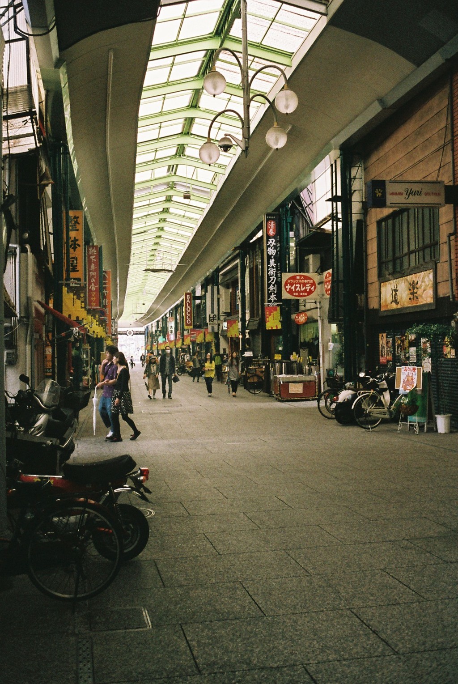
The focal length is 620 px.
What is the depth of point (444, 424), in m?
11.55
